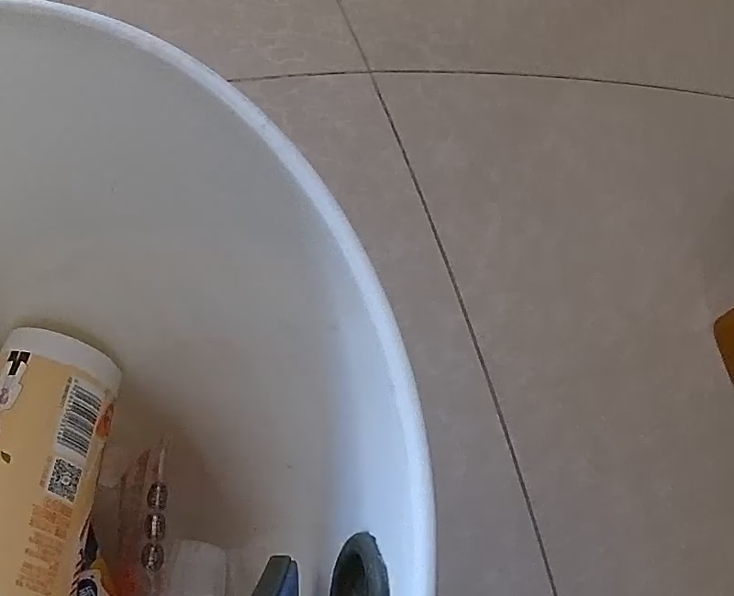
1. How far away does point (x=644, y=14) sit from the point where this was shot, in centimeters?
67.3 centimeters.
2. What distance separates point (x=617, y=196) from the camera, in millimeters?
It's roughly 520 millimeters from the lens.
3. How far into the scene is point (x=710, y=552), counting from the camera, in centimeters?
About 40.1 centimeters from the camera.
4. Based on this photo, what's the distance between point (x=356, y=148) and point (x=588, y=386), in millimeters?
228 millimeters
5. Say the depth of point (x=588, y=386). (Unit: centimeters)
The camera is 43.3 centimeters from point (x=588, y=386).
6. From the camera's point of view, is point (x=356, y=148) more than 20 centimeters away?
Yes.
